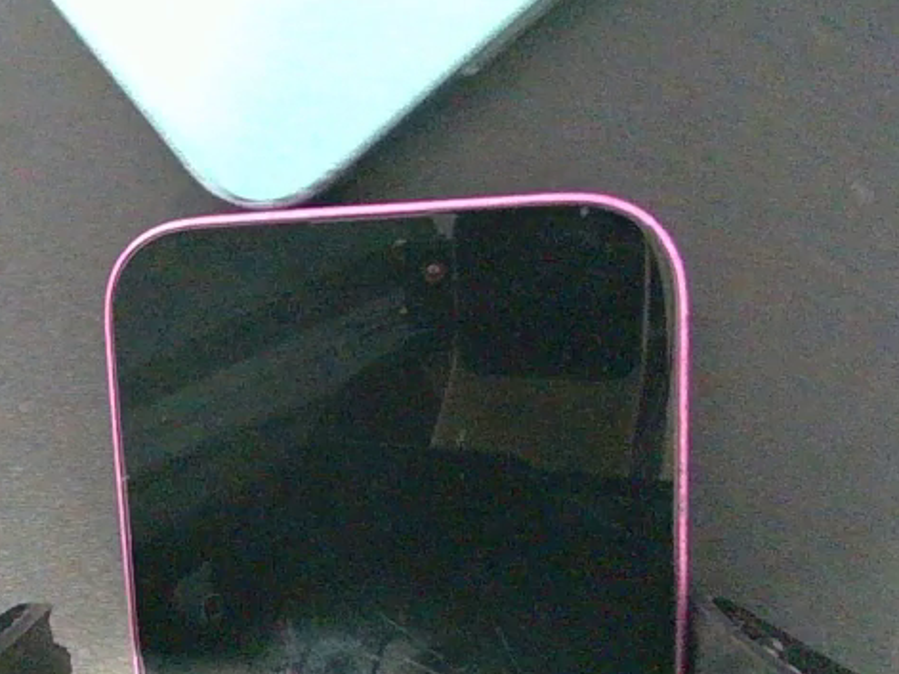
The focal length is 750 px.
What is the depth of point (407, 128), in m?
0.098
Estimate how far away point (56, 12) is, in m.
0.106
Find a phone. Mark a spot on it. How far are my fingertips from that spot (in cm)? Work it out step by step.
Where the fingertips would meet: pixel (370, 644), depth ≈ 9.6 cm
Phone: pixel (401, 419), depth ≈ 8.7 cm
Ahead = object depth − fingertip depth = 8.7 − 9.6 = -0.9 cm
Right of the fingertips ≈ 0.3 cm
Down from the fingertips ≈ -2.9 cm
Distance = √(ahead² + right² + down²) = √((-0.9)² + 0.3² + (-2.9)²) = 3.1 cm
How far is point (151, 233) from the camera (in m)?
0.090
